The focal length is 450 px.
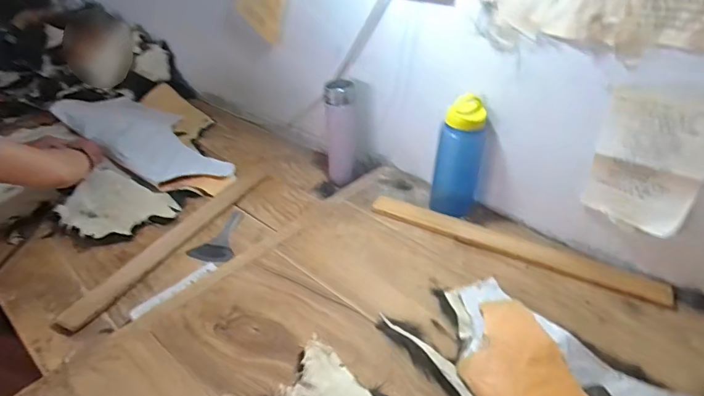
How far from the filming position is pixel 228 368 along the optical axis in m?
0.580

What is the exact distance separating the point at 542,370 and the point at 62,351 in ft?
2.187

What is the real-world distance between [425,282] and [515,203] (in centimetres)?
24.1

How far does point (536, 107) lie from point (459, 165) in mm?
161

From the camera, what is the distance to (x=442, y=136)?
779 mm

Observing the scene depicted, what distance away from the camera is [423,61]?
807mm

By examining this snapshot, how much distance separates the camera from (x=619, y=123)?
2.066ft

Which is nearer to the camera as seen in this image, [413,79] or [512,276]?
[512,276]

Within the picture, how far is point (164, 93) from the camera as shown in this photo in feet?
4.568

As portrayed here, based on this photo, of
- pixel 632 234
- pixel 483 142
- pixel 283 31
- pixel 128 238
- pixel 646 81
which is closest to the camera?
pixel 646 81

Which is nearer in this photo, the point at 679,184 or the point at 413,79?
the point at 679,184

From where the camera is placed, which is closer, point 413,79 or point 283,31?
point 413,79

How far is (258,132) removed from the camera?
4.099 feet

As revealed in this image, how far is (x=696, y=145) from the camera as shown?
579 millimetres

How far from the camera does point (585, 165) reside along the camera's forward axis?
68.5 cm

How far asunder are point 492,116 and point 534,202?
0.552 ft

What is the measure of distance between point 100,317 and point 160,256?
5.48 inches

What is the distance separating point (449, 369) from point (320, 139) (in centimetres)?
58.3

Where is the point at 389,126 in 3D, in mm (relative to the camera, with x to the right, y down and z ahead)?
(78, -147, 919)

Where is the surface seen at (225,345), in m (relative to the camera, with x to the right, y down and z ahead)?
(-0.174, 0.203, 0.612)

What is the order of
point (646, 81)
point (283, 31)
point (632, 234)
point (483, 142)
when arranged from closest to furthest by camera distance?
point (646, 81) < point (632, 234) < point (483, 142) < point (283, 31)

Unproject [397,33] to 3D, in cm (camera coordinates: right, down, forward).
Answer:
(8.4, -30.1, 81.2)

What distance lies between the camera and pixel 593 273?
72.6 cm
